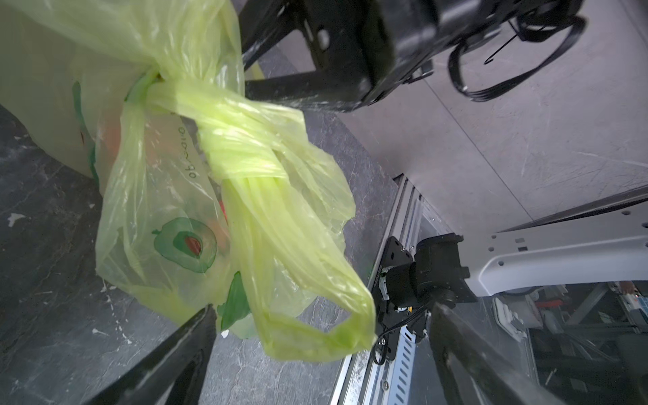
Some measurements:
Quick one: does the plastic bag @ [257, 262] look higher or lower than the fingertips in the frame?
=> Higher.
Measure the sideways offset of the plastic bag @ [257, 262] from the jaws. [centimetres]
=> 2.8 cm to the left.
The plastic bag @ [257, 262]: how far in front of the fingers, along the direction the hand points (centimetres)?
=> 1.0 cm.
